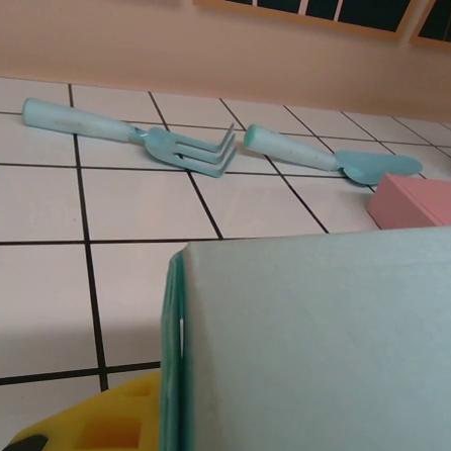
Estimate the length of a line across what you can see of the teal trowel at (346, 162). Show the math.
Real span ≈ 18.5 cm
Opposite edges: (243, 141), (409, 175)
Span in the image = √((409 − 243)² + (175 − 141)²) = 169 px
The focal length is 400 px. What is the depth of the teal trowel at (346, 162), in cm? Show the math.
Depth = focal length × real span ÷ span in the image = 400 × 18.5 ÷ 169 = 43.8 cm
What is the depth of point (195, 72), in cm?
54.9
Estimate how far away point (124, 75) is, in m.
0.53
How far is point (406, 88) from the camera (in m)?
0.65
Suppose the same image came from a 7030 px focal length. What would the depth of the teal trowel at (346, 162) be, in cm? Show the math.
Depth = focal length × real span ÷ span in the image = 7030 × 18.5 ÷ 169 = 769.6 cm
